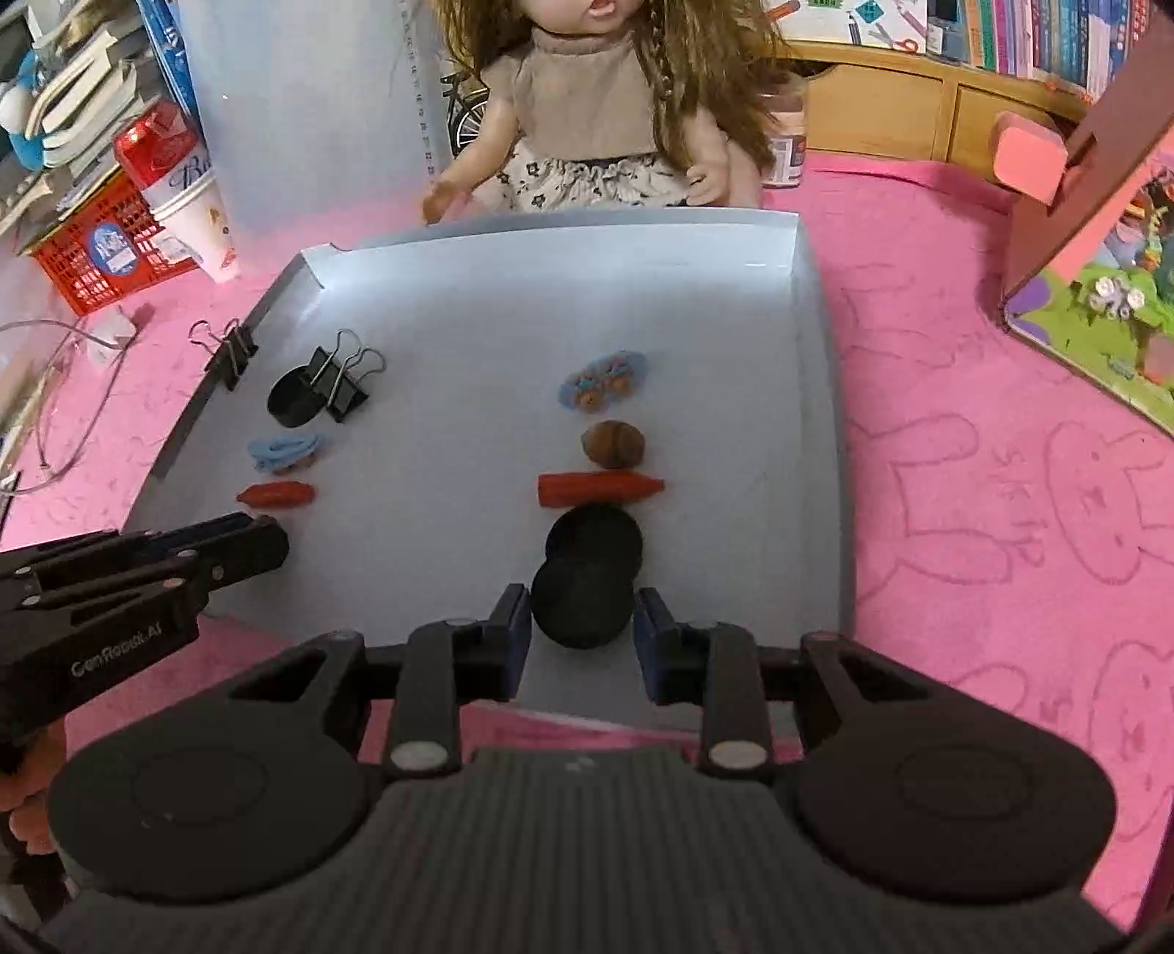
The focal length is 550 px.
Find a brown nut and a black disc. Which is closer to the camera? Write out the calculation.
Brown nut: pixel (613, 445), depth ≈ 19.8 cm
Black disc: pixel (580, 601), depth ≈ 15.1 cm
Comparison: 15.1 < 19.8
Answer: black disc
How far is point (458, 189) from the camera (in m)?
0.29
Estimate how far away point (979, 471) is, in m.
0.18
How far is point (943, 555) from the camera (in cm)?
16.4
